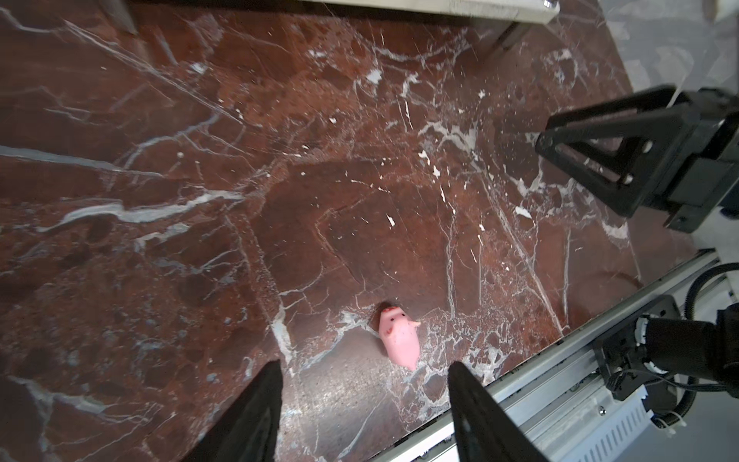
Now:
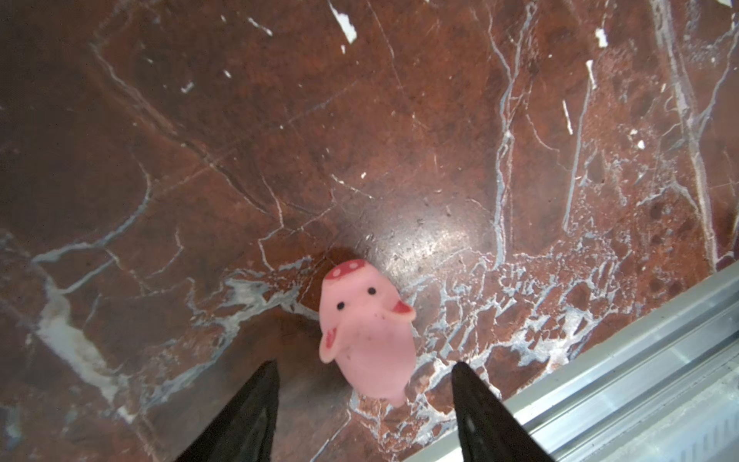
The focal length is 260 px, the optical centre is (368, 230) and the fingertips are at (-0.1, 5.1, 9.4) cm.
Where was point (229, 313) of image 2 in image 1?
[340, 326]
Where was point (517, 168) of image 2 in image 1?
[455, 274]
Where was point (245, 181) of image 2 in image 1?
[354, 271]
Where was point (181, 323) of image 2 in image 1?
[322, 328]
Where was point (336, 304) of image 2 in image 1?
[390, 319]
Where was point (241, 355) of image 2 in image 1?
[342, 348]
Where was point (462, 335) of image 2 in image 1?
[438, 354]
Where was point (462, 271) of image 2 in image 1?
[436, 319]
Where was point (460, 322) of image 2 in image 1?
[437, 346]
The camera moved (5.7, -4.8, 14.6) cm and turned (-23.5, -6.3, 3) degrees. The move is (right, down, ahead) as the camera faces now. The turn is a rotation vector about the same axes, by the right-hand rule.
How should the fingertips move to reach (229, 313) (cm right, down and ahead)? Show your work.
In image 1: (340, 326)
Lens distortion: small
With the camera's turn undone = (340, 326) rotated by (23.5, 6.3, -3) degrees = (372, 216)
Disparity in x = 372 − 229 = 143 px
Pixels from centre = 372 − 368 = 4 px
Depth = (focal length × move right − pixels from centre × move ahead) ÷ disparity = (260 × 5.7 − 4 × 14.6) ÷ 143 = (1482 − 58.4) ÷ 143 = 1423.6 ÷ 143 = 10.0 cm
Right of the camera ≈ -5.3 cm
Down from the camera ≈ 3.0 cm
From the fingertips = (right, down, depth) − fingertips = (-5.3, 3.0, 10.0) − (-0.1, 5.1, 9.4) = (-5.2, -2.1, 0.6) cm
If I closed now, would that point be between the fingertips? no
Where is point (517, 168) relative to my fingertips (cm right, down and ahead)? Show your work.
In image 1: (455, 274)
Lens distortion: small
With the camera's turn undone = (455, 274) rotated by (23.5, 6.3, -3) degrees = (490, 159)
Disparity in x = 490 − 517 = -27 px
Pixels from centre = 490 − 368 = 122 px
Depth = (focal length × move right − pixels from centre × move ahead) ÷ disparity = (260 × 5.7 − 122 × 14.6) ÷ (-27) = (1482 − 1781.2) ÷ (-27) = -299.2 ÷ (-27) = 11.1 cm
Right of the camera ≈ 6.4 cm
Down from the camera ≈ -2.5 cm
From the fingertips = (right, down, depth) − fingertips = (6.4, -2.5, 11.1) − (-0.1, 5.1, 9.4) = (6.5, -7.6, 1.7) cm
If I closed now, would that point be between the fingertips? no
